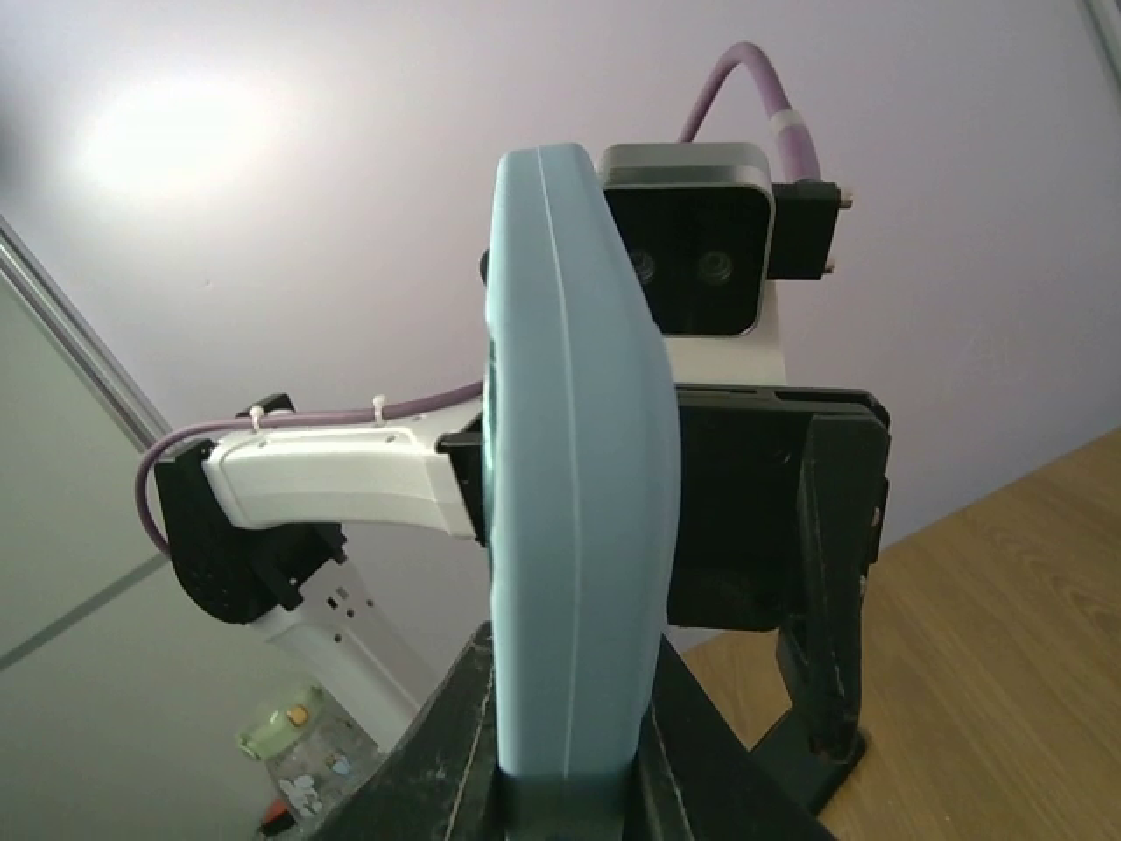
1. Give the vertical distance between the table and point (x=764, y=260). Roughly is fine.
399 millimeters.
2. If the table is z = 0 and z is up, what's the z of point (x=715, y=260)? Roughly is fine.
405 millimeters.
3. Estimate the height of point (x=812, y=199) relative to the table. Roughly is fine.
406 millimeters.
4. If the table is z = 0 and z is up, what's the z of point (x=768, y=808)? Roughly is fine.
381 millimeters.
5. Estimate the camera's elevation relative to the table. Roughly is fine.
426 millimeters.
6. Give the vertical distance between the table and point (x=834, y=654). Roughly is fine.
333 millimeters.
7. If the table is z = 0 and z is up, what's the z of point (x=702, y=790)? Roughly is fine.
383 millimeters.
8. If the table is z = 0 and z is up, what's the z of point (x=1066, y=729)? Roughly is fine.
0 millimeters.
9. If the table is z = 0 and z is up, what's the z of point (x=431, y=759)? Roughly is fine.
395 millimeters.
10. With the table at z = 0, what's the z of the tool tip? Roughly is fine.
379 millimeters.
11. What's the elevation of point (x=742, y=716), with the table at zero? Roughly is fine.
0 millimeters.
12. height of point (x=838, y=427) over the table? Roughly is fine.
353 millimeters.
